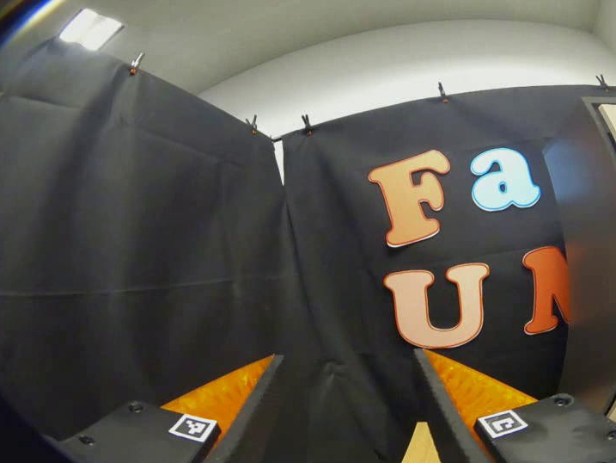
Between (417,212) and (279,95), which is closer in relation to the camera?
(417,212)

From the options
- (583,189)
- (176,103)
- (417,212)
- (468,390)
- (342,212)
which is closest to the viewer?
(468,390)

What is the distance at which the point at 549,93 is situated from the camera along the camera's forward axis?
59.5 centimetres

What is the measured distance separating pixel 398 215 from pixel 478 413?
0.86 metres

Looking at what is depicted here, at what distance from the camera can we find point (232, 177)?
804 mm

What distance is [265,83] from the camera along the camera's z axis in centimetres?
197.0

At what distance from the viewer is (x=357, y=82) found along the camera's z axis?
155.9 cm

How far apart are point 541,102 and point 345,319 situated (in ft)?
3.89

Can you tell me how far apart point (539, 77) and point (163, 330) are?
2201mm

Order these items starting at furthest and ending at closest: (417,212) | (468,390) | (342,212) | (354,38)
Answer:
(354,38) > (342,212) > (417,212) > (468,390)

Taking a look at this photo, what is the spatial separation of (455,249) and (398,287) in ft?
0.79

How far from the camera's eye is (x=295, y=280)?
0.97 metres

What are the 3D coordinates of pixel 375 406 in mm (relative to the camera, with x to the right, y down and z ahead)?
(237, 790, 860)

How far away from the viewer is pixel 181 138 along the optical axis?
619 millimetres

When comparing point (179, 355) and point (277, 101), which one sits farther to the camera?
point (277, 101)

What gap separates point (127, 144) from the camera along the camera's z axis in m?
0.46

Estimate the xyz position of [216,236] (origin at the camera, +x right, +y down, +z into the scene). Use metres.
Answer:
(-0.238, 0.014, 0.681)

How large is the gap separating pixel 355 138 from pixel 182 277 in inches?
32.43

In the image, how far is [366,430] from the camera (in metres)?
0.83

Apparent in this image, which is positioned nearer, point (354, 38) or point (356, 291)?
point (356, 291)

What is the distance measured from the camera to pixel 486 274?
705 mm

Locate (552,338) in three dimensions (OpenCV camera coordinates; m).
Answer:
(0.751, 0.395, 0.543)

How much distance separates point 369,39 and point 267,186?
5.458 ft
